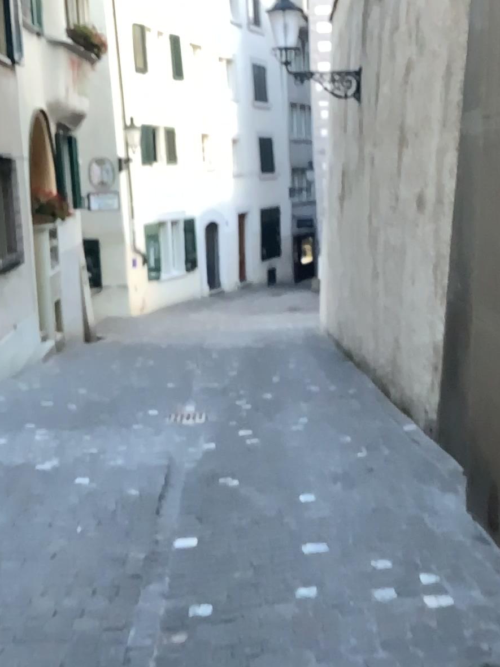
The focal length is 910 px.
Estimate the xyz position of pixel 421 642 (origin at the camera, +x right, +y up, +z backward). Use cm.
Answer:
(56, -100, -294)

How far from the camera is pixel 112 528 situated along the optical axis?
14.4 ft

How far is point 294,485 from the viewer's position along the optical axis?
192 inches

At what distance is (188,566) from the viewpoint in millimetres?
3835

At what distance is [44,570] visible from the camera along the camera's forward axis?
3.82m

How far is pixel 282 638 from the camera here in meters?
3.07

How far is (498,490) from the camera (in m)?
3.86

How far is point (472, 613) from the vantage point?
10.4 feet

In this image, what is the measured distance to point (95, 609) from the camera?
11.2 ft

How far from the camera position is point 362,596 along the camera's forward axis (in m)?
3.37
